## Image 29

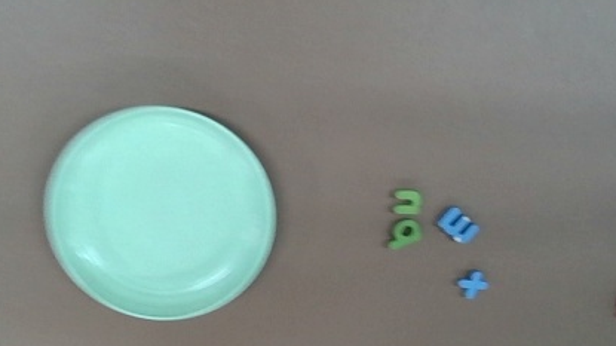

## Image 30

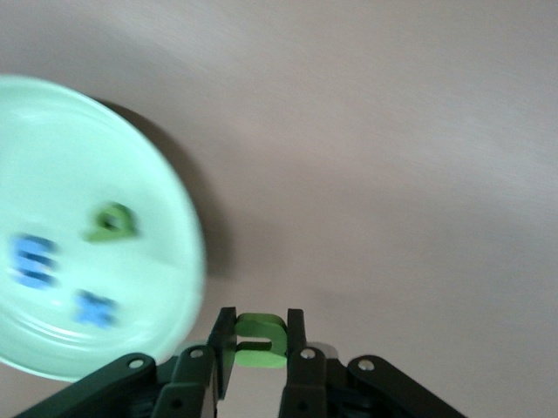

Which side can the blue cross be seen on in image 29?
right

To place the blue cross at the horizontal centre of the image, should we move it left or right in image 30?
right

